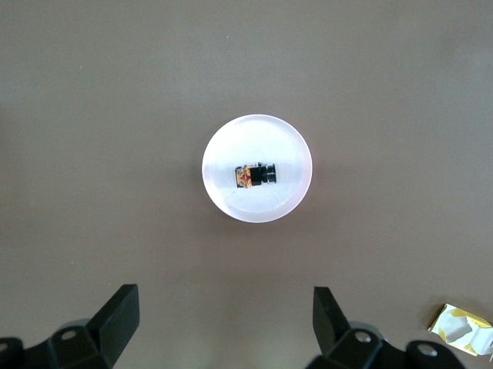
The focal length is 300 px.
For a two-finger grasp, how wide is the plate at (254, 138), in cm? Roughly 18 cm
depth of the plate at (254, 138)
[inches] Roughly 20 in
